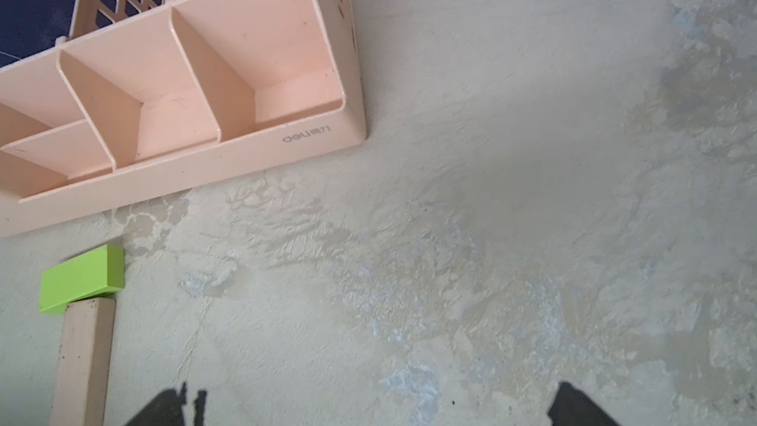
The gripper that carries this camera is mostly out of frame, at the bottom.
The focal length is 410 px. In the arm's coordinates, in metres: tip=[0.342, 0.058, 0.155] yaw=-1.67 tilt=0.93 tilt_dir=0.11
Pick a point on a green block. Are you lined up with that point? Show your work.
Green block: pixel (88, 275)
Spot straight below the gripper: (436, 409)
Offset right in the picture ≈ -0.240 m
Offset up in the picture ≈ 0.076 m
Picture right, in the arm's axes = (cos(yaw), sin(yaw)) = (cos(-1.67), sin(-1.67)) = (-0.099, -0.995)
Picture up, in the arm's axes = (-sin(yaw), cos(yaw)) = (0.995, -0.099)
Move = offset right × picture right + offset up × picture up = -0.240 × (-0.099, -0.995) + 0.076 × (0.995, -0.099) = (0.099, 0.231) m
Target = tip + move = (0.342, 0.058) + (0.099, 0.231) = (0.441, 0.289) m
Length of the move = √(0.099² + 0.231²) = 0.251 m
Lined up (within 0.02 m)? 0.251 ≥ 0.02, so no
